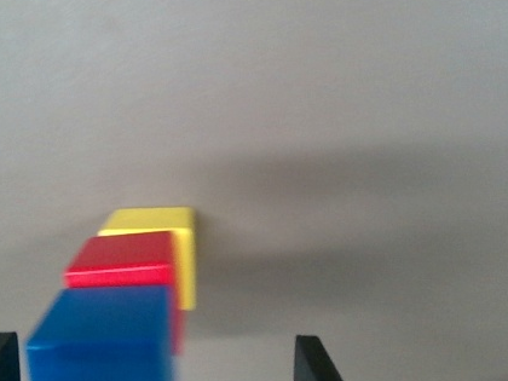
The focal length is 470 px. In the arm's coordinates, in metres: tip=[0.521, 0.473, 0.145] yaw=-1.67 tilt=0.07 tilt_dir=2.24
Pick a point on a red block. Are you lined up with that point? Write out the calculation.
Red block: at (120, 264)
Going straight down, the gripper lands at: (162, 343)
Offset right in the picture ≈ -0.024 m
Offset up in the picture ≈ 0.012 m
Picture right, in the arm's axes = (cos(yaw), sin(yaw)) = (cos(-1.67), sin(-1.67)) = (-0.099, -0.995)
Picture up, in the arm's axes = (-sin(yaw), cos(yaw)) = (0.995, -0.099)
Move = offset right × picture right + offset up × picture up = -0.024 × (-0.099, -0.995) + 0.012 × (0.995, -0.099) = (0.014, 0.023) m
New position = tip + move = (0.521, 0.473) + (0.014, 0.023) = (0.535, 0.496) m
Distance to move = √(0.014² + 0.023²) = 0.027 m
Lined up (within 0.02 m)? 0.027 ≥ 0.02, so no
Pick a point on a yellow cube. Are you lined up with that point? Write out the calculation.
Yellow cube: at (155, 225)
Going straight down, the gripper lands at: (162, 343)
Offset right in the picture ≈ -0.015 m
Offset up in the picture ≈ 0.014 m
Picture right, in the arm's axes = (cos(yaw), sin(yaw)) = (cos(-1.67), sin(-1.67)) = (-0.099, -0.995)
Picture up, in the arm's axes = (-sin(yaw), cos(yaw)) = (0.995, -0.099)
Move = offset right × picture right + offset up × picture up = -0.015 × (-0.099, -0.995) + 0.014 × (0.995, -0.099) = (0.015, 0.014) m
New position = tip + move = (0.521, 0.473) + (0.015, 0.014) = (0.536, 0.487) m
Distance to move = √(0.015² + 0.014²) = 0.021 m
Lined up (within 0.02 m)? 0.021 ≥ 0.02, so no
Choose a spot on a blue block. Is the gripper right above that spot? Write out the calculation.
Blue block: at (99, 375)
Going straight down, the gripper lands at: (162, 343)
Offset right in the picture ≈ -0.022 m
Offset up in the picture ≈ -0.010 m
Picture right, in the arm's axes = (cos(yaw), sin(yaw)) = (cos(-1.67), sin(-1.67)) = (-0.099, -0.995)
Picture up, in the arm's axes = (-sin(yaw), cos(yaw)) = (0.995, -0.099)
Move = offset right × picture right + offset up × picture up = -0.022 × (-0.099, -0.995) + (-0.010) × (0.995, -0.099) = (-0.008, 0.023) m
New position = tip + move = (0.521, 0.473) + (-0.008, 0.023) = (0.513, 0.496) m
Distance to move = √((-0.008)² + 0.023²) = 0.024 m
Lined up (within 0.02 m)? 0.024 ≥ 0.02, so no
